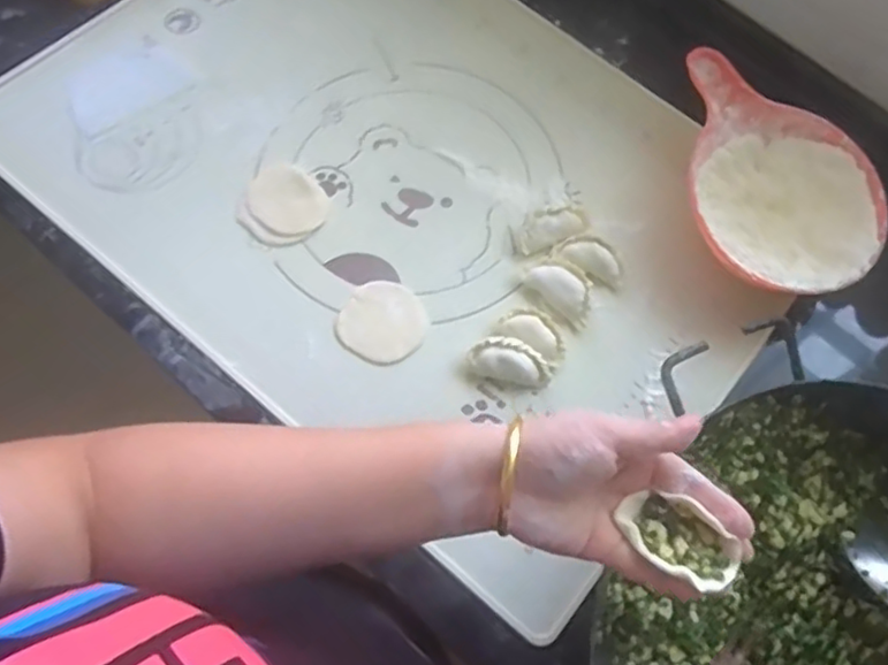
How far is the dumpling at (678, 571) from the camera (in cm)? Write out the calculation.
Opposite edges: (624, 497), (732, 583)
Actual size ~ 7.1 cm
Size in the image = sqrt((732 - 624)**2 + (583 - 497)**2) = 138 px
Focal length ~ 720 px
Depth = focal length * actual size / size in the image = 720 * 7.1 / 138 = 37.0 cm
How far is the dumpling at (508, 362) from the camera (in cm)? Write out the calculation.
Opposite edges: (471, 348), (550, 379)
Actual size ~ 6.5 cm
Size in the image = sqrt((550 - 471)**2 + (379 - 348)**2) = 85 px
Depth = focal length * actual size / size in the image = 720 * 6.5 / 85 = 55.1 cm
